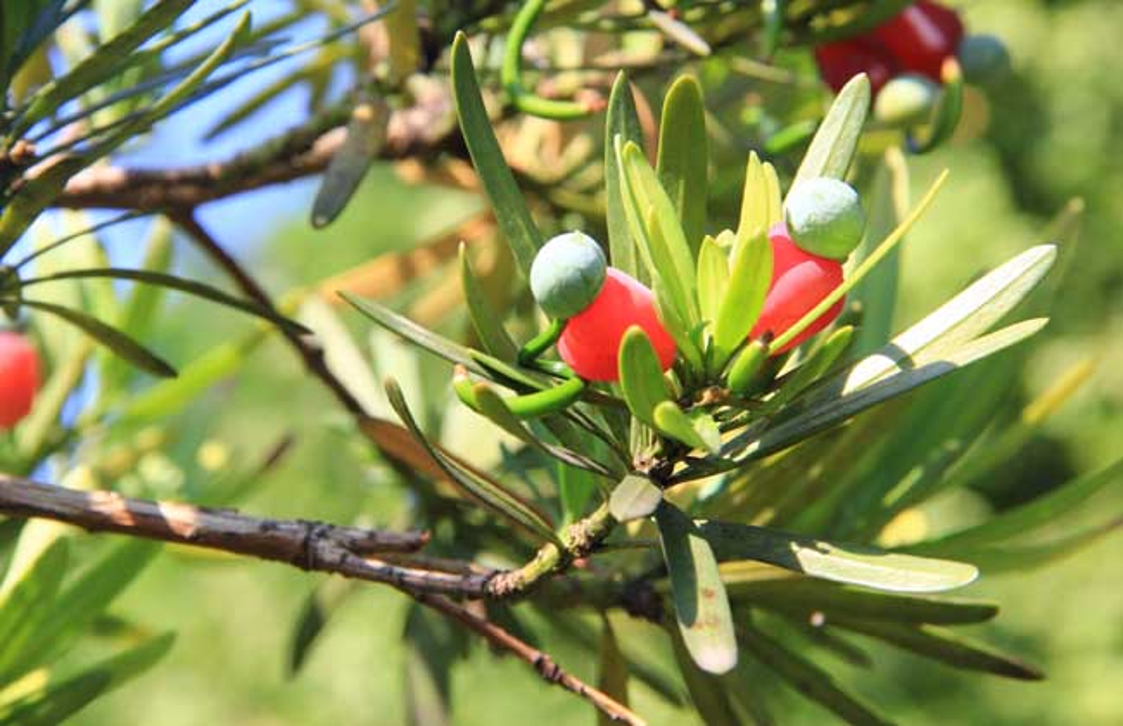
Query: how big is the red berry at (797, 289) lengthwise
Answer in cm.
Result: 1.4 cm
Query: Let me know the depth of the green seed at (567, 273).
[1] 24.9 cm
[2] 11.4 cm
[3] 5.2 cm
[4] 54.6 cm
Result: [1]
